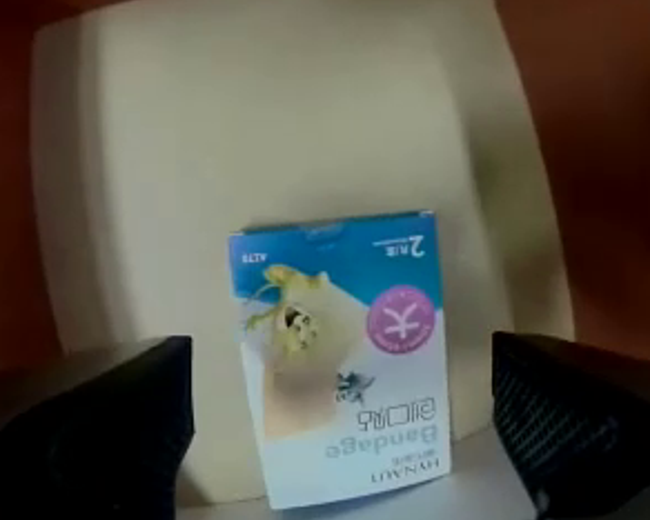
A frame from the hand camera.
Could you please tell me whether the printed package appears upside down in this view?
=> Yes, it's upside down.
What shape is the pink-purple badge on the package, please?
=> It's round.
Let me know the depth of the spot at pixel (450, 243). I need it in centimeters. No need to be exact. Digits only.
=> 18
Range to the spot at (266, 125)? I need it in centimeters. No need to be exact. Digits only.
=> 16
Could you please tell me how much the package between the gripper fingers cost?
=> Sorry, the photo can't tell me that.
How much more remote from the camera is the spot at pixel (428, 430) than the spot at pixel (524, 452)? I need it in centimeters. No need to be exact. Digits only.
=> 7
